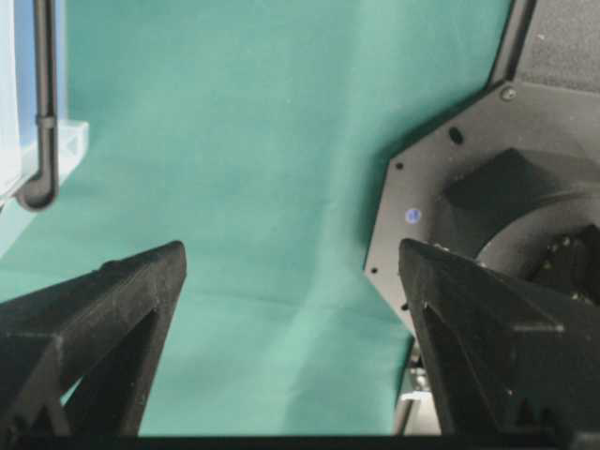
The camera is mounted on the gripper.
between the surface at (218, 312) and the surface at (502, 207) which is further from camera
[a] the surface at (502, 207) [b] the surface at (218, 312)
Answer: [b] the surface at (218, 312)
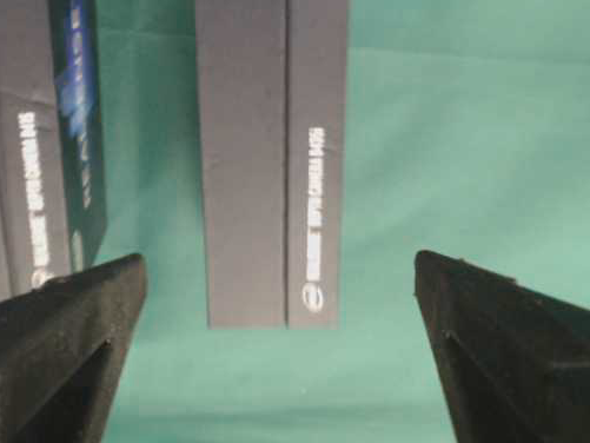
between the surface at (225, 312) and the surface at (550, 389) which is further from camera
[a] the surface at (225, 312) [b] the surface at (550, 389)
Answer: [a] the surface at (225, 312)
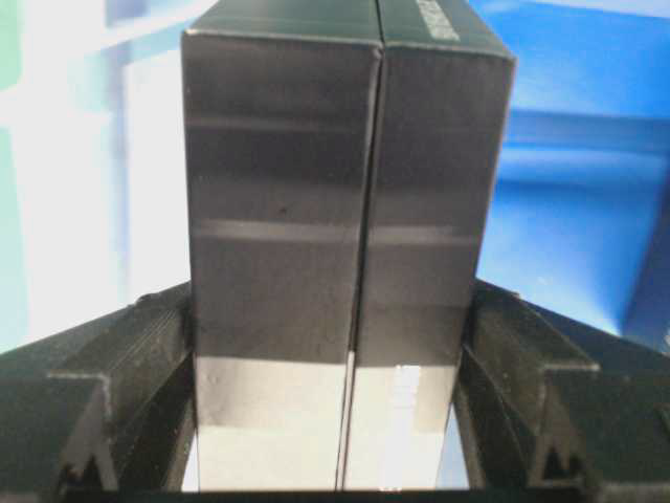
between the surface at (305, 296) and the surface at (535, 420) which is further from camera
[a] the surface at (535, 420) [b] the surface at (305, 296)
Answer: [b] the surface at (305, 296)
